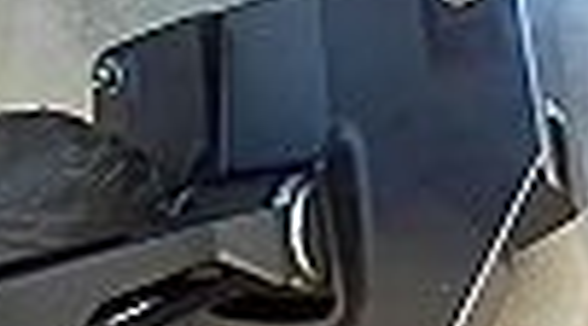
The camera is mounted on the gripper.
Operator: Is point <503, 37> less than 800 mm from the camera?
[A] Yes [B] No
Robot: A
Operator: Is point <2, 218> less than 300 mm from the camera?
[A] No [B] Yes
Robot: A
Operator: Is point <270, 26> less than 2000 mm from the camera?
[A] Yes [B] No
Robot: A
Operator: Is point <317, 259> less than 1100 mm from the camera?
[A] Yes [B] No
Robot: A
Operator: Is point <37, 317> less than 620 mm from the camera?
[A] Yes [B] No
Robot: A
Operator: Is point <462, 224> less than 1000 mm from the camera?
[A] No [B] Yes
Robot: B
